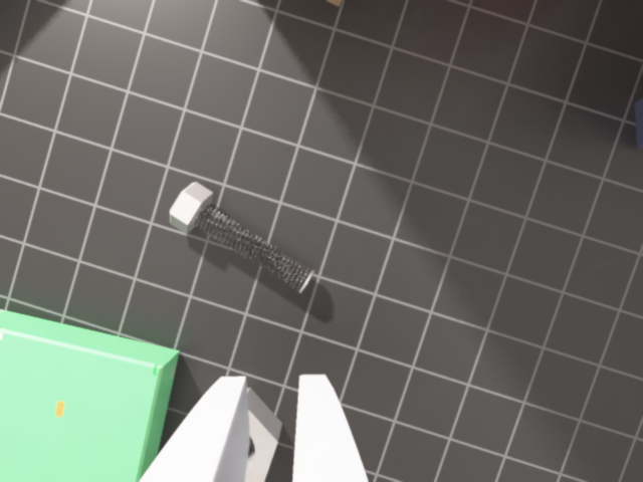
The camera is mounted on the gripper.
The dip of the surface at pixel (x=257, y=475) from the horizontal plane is 0 deg.
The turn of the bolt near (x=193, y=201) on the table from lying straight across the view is 33 deg.
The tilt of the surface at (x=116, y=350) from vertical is 2 deg.
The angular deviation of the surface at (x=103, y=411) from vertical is 90 deg.
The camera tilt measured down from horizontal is 86 deg.
